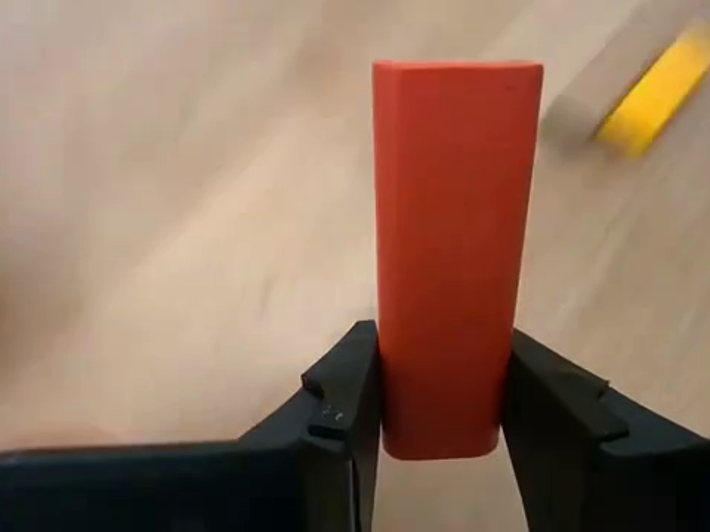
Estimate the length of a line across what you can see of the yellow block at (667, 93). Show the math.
True size ≈ 2.3 cm
Edge pixels: (645, 75), (680, 104)
Size in the image = sqrt((680 - 645)^2 + (104 - 75)^2) = 45 px
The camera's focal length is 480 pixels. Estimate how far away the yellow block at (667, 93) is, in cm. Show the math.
Depth = focal length * true size / size in the image = 480 * 2.3 / 45 = 24.5 cm
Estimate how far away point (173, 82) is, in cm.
23.6
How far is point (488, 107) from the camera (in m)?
0.072
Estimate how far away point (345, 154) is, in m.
0.233
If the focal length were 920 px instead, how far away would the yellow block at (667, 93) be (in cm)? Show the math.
Depth = focal length * true size / size in the image = 920 * 2.3 / 45 = 47.0 cm
